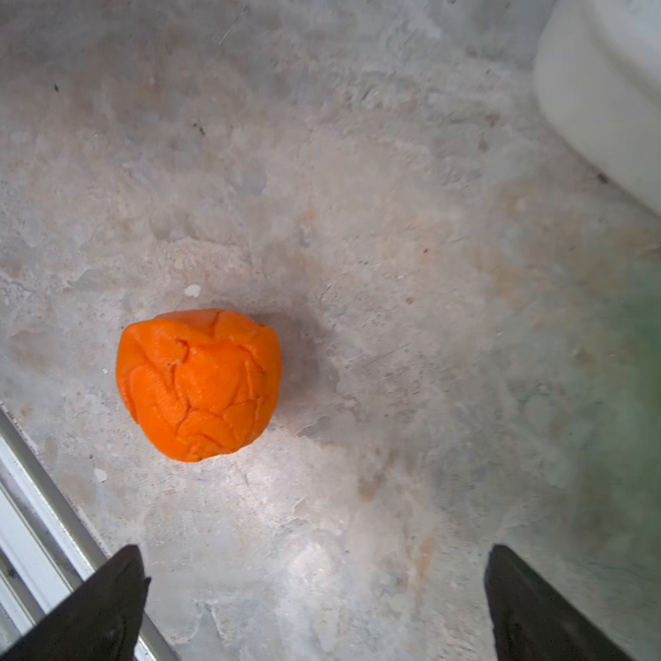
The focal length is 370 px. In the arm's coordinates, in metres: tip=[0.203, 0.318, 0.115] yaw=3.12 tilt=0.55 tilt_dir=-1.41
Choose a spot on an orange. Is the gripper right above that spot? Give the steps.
Orange: pixel (200, 384)
Going straight down, the gripper lands at: (334, 467)
Offset right in the image ≈ -0.051 m
Offset up in the image ≈ 0.042 m
Image right, in the arm's axes = (cos(yaw), sin(yaw)) = (cos(3.12), sin(3.12)) = (-1.000, 0.022)
Image up, in the arm's axes = (-sin(yaw), cos(yaw)) = (-0.022, -1.000)
Move = offset right × image right + offset up × image up = -0.051 × (-1.000, 0.022) + 0.042 × (-0.022, -1.000) = (0.050, -0.043) m
Goal = tip + move = (0.203, 0.318) + (0.050, -0.043) = (0.253, 0.275) m
Length of the move = √(0.050² + (-0.043)²) = 0.066 m
Lined up (within 0.02 m)? 0.066 ≥ 0.02, so no
